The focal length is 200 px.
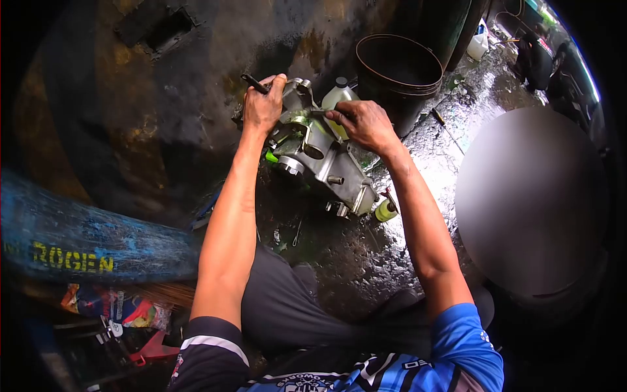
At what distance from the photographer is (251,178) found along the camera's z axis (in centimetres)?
32.2

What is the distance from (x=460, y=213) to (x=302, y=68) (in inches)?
33.93

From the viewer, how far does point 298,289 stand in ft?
1.331

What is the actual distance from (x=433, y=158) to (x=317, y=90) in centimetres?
58.4

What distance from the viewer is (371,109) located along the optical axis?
299mm

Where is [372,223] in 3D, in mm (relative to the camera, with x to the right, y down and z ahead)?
(245, 88, 729)

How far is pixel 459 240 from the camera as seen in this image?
65.6 cm

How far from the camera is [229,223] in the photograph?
295mm

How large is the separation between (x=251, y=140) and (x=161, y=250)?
0.472 metres

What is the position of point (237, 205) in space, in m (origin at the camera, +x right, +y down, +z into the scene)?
(-0.109, 0.008, 0.305)

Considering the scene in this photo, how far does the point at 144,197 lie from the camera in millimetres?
537

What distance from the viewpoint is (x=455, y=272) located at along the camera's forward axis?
0.839 ft

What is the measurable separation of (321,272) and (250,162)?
54.0 centimetres

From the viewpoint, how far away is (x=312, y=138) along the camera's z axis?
0.368 metres

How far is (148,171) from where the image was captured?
1.590 feet

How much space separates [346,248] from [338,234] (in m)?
0.060

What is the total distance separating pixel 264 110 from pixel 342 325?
0.456 m

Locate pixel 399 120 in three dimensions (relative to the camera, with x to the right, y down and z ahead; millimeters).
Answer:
(327, -280, 620)
